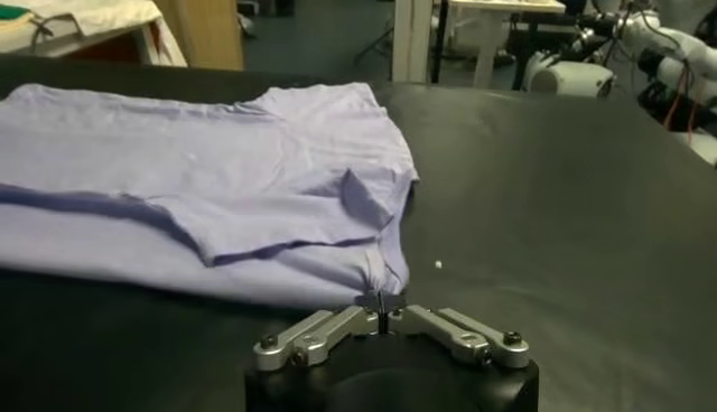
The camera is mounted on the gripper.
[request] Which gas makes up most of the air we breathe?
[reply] Nitrogen.
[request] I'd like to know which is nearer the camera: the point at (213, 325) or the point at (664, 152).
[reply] the point at (213, 325)
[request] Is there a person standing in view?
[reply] No, nobody is visible.
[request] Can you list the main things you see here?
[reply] I can see a lavender T-shirt, a metal gripper, a dark table, and a white robot arm and another table in the background.
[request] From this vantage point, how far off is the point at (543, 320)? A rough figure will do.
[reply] 249 mm
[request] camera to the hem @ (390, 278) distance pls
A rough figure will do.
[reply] 264 mm
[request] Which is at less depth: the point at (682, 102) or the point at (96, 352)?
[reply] the point at (96, 352)
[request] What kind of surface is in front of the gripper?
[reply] A dark, smooth tabletop.
